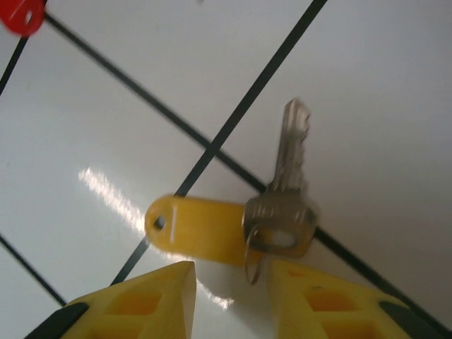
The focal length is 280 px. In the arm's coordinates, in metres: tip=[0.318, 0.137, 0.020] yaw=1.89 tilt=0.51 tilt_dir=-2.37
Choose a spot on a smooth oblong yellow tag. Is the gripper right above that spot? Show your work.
Smooth oblong yellow tag: pixel (201, 231)
Spot straight below the gripper: (238, 265)
Gap right in the picture: about -0.014 m
Gap up in the picture: about 0.013 m
Picture right, in the arm's axes = (cos(yaw), sin(yaw)) = (cos(1.89), sin(1.89)) = (-0.314, 0.949)
Picture up, in the arm's axes = (-sin(yaw), cos(yaw)) = (-0.949, -0.314)
Move = gap right * picture right + gap up * picture up = -0.014 * (-0.314, 0.949) + 0.013 * (-0.949, -0.314) = (-0.008, -0.017) m
New position = tip + move = (0.318, 0.137) + (-0.008, -0.017) = (0.310, 0.120) m
Distance to move = sqrt((-0.008)^2 + (-0.017)^2) = 0.019 m
Lined up (within 0.02 m)? 0.019 < 0.02, so yes
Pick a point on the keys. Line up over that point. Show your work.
Keys: pixel (280, 212)
Spot straight below the gripper: (238, 265)
Gap right in the picture: about 0.016 m
Gap up in the picture: about 0.020 m
Picture right, in the arm's axes = (cos(yaw), sin(yaw)) = (cos(1.89), sin(1.89)) = (-0.314, 0.949)
Picture up, in the arm's axes = (-sin(yaw), cos(yaw)) = (-0.949, -0.314)
Move = gap right * picture right + gap up * picture up = 0.016 * (-0.314, 0.949) + 0.020 * (-0.949, -0.314) = (-0.024, 0.009) m
New position = tip + move = (0.318, 0.137) + (-0.024, 0.009) = (0.294, 0.146) m
Distance to move = sqrt((-0.024)^2 + 0.009^2) = 0.026 m
Lined up before moving (within 0.02 m)? 0.026 >= 0.02, so no
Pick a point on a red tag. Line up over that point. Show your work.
Red tag: pixel (18, 14)
Spot straight below the gripper: (238, 265)
Gap right in the picture: about -0.094 m
Gap up in the picture: about 0.105 m
Picture right, in the arm's axes = (cos(yaw), sin(yaw)) = (cos(1.89), sin(1.89)) = (-0.314, 0.949)
Picture up, in the arm's axes = (-sin(yaw), cos(yaw)) = (-0.949, -0.314)
Move = gap right * picture right + gap up * picture up = -0.094 * (-0.314, 0.949) + 0.105 * (-0.949, -0.314) = (-0.070, -0.122) m
New position = tip + move = (0.318, 0.137) + (-0.070, -0.122) = (0.248, 0.015) m
Distance to move = sqrt((-0.070)^2 + (-0.122)^2) = 0.141 m
Lined up before moving (within 0.02 m)? 0.141 >= 0.02, so no
